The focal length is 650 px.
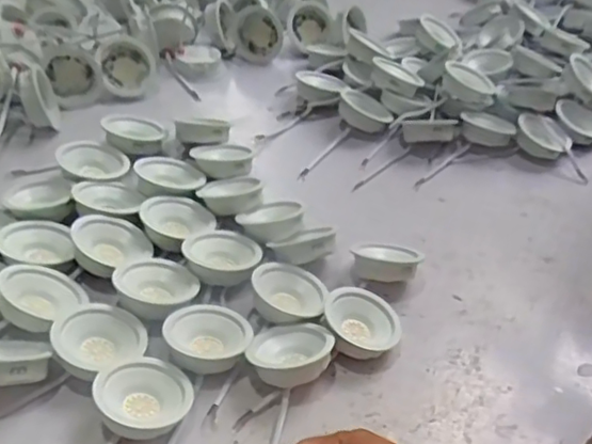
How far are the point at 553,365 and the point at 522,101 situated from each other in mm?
388

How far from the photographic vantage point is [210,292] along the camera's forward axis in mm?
601

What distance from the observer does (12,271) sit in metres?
0.566

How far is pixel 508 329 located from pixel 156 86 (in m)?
0.553

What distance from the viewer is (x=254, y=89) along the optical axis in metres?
0.952

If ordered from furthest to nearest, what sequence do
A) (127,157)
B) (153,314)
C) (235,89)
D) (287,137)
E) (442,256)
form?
1. (235,89)
2. (287,137)
3. (127,157)
4. (442,256)
5. (153,314)

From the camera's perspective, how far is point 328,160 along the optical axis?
791 mm

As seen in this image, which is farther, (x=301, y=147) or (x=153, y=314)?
(x=301, y=147)

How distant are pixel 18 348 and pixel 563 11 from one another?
3.194 feet

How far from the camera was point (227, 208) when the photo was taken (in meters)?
0.671

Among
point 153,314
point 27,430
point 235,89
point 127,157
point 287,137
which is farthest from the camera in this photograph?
point 235,89

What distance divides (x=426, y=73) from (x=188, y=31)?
325mm

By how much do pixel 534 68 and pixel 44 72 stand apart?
0.615 m

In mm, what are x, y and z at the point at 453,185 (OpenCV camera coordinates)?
(186, -42, 755)

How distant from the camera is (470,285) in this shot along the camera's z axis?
62.2 centimetres

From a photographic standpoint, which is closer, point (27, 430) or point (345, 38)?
point (27, 430)

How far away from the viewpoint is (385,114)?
846 mm

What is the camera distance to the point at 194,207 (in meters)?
0.683

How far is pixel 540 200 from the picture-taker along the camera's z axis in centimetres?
73.8

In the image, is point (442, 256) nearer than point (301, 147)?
Yes

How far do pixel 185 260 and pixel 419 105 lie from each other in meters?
0.393

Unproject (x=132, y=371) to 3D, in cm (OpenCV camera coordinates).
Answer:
(-12.7, 11.9, 50.9)

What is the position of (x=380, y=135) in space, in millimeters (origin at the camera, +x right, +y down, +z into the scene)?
(107, -105, 817)
